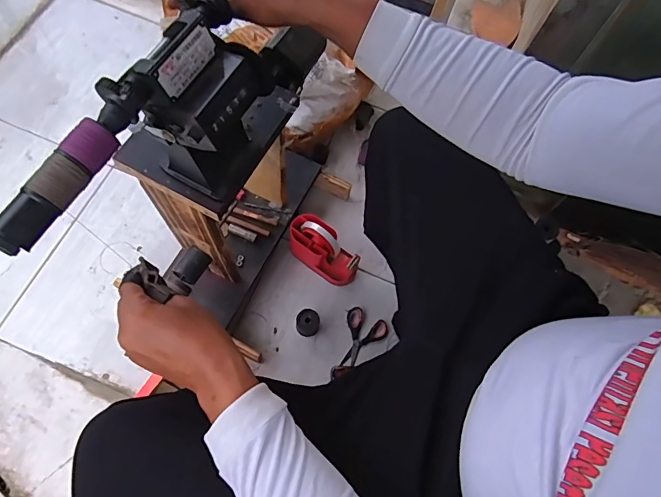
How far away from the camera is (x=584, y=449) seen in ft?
1.056

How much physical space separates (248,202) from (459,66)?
0.537 m

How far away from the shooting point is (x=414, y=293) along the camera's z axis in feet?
1.943

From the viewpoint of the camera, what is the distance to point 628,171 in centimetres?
34.7

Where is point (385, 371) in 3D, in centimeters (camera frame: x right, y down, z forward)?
(6.6, 14.6, 52.7)

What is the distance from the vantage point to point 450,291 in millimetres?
587

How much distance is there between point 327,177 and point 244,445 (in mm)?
643

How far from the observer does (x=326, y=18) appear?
0.424 metres

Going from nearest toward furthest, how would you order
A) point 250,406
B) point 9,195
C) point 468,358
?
point 250,406 → point 468,358 → point 9,195

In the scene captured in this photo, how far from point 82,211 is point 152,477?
652 mm

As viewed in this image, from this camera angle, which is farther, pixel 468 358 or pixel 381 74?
pixel 468 358

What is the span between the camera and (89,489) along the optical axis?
41.8cm

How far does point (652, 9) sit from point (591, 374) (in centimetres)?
55.5

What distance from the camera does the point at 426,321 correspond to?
0.571m

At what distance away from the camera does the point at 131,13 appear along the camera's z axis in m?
1.118

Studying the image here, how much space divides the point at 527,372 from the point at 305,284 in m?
0.525

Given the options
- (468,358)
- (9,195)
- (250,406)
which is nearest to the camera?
(250,406)

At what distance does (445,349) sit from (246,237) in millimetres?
439

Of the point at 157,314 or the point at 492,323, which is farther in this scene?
the point at 492,323

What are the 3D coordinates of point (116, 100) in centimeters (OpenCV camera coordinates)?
(-17.3, -11.9, 35.6)

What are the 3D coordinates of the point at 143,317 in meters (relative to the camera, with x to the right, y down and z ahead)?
(-0.178, 0.066, 0.418)

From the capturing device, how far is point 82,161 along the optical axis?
1.107ft

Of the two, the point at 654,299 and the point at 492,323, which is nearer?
the point at 492,323
